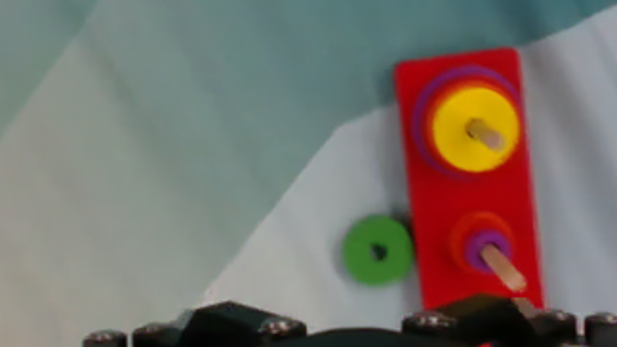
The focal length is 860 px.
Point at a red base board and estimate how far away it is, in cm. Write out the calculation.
Location: (452, 193)
Endpoints: (409, 188), (530, 176)
Apparent span = √((530 - 409)² + (188 - 176)²) = 122 px
True span ≈ 5.8 cm
Depth = focal length · true span / apparent span = 860 · 5.8 / 122 = 40.9 cm
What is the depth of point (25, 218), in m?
0.398
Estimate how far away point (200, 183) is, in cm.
40.5
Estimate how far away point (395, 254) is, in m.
0.416
